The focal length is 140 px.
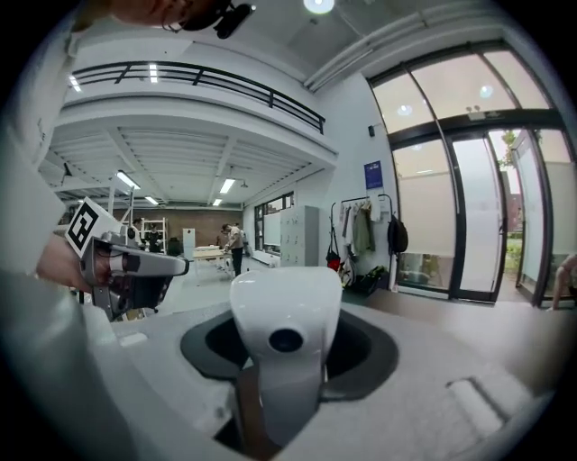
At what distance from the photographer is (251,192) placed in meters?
4.856

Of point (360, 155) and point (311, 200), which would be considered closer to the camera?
point (360, 155)

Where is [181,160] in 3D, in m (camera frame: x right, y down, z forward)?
(-2.266, -1.471, 2.205)

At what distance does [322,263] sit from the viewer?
9.355ft

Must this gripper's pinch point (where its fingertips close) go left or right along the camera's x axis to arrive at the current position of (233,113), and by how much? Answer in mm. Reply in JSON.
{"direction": "left", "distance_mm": 701}

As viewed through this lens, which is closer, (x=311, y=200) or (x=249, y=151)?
(x=249, y=151)

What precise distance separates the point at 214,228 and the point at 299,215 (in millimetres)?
4508

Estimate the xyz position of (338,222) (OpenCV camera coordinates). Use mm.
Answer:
(824, -146, 2279)

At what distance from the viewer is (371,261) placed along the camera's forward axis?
198.3cm

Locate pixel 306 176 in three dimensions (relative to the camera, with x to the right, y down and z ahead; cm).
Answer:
(39.1, -133.1, 313.4)

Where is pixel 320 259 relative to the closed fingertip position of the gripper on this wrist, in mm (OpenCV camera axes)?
(651, 565, 2778)

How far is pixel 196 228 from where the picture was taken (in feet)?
16.707

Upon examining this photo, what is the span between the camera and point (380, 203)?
179.4cm

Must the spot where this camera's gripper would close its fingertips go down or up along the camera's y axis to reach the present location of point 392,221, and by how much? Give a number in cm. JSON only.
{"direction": "up", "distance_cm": 17.4}

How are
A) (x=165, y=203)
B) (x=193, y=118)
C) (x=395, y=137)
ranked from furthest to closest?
(x=165, y=203), (x=395, y=137), (x=193, y=118)

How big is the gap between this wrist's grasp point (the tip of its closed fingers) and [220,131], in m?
2.002

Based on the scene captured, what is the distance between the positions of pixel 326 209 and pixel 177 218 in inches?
225.91

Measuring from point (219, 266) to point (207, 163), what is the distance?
3.403m

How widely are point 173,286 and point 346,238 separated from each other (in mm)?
3969

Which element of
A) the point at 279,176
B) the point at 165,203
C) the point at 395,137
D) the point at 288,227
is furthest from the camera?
the point at 165,203

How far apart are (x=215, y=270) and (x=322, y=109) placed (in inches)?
219.79

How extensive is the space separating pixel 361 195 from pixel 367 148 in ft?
2.797

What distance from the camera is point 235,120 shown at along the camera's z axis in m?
1.328

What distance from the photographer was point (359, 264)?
2153 millimetres

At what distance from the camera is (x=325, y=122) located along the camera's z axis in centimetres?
256.3

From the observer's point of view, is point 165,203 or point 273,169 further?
point 165,203

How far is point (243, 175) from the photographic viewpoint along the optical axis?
335.0 centimetres
